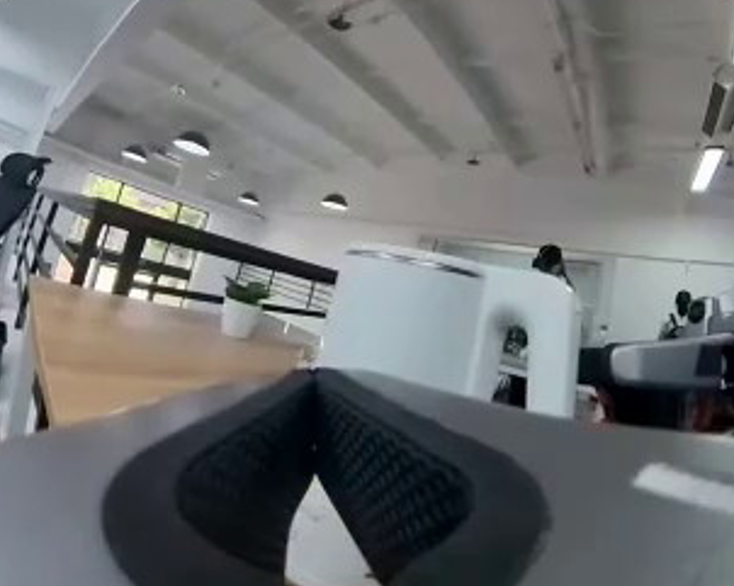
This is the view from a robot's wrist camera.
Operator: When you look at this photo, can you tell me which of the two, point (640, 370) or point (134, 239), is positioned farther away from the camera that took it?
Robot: point (134, 239)
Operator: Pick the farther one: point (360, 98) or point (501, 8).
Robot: point (360, 98)
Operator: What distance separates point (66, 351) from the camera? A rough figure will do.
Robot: 0.5 m
